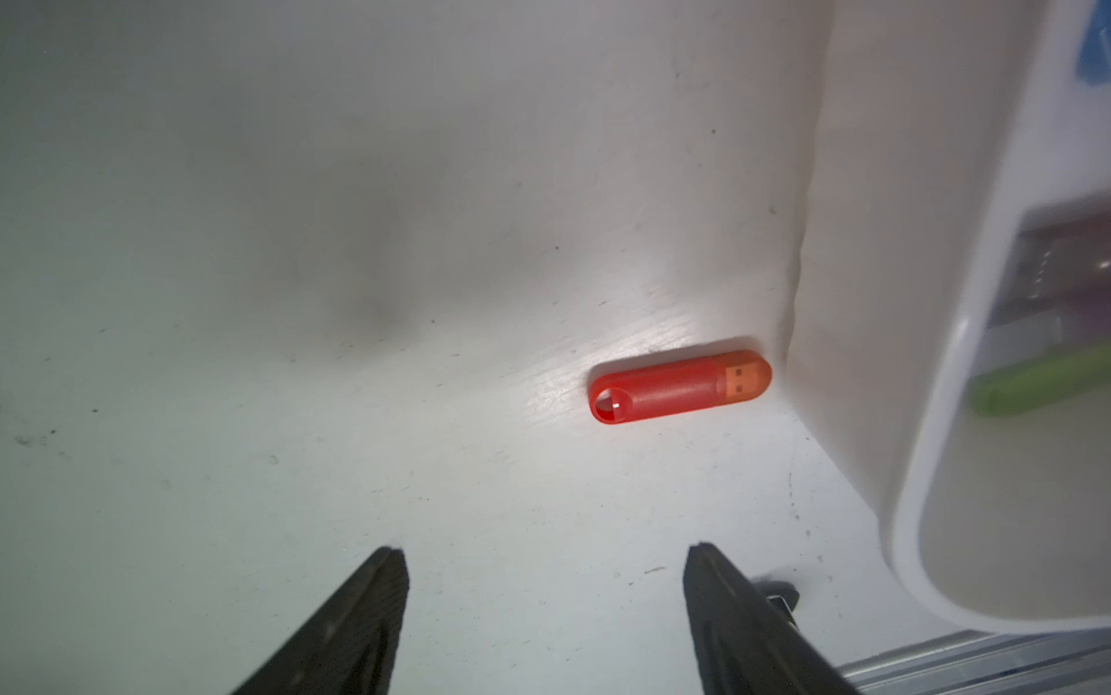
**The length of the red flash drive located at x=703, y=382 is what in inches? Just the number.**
2.5

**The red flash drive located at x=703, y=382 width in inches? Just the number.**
0.7

